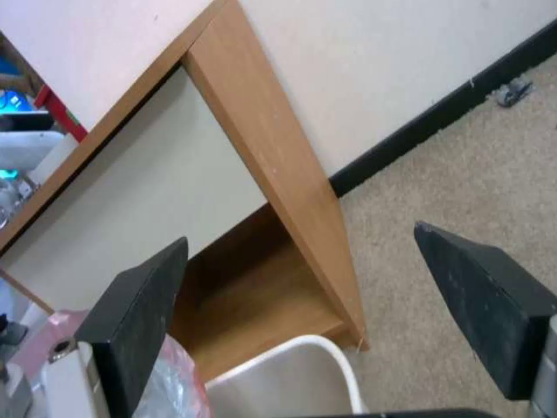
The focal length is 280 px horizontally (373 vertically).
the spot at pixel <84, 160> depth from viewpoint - 12 inches
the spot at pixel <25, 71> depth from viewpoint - 39 inches
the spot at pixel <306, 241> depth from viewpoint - 16 inches
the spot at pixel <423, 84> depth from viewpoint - 25 inches
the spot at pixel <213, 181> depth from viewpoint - 14 inches
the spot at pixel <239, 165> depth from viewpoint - 13 inches
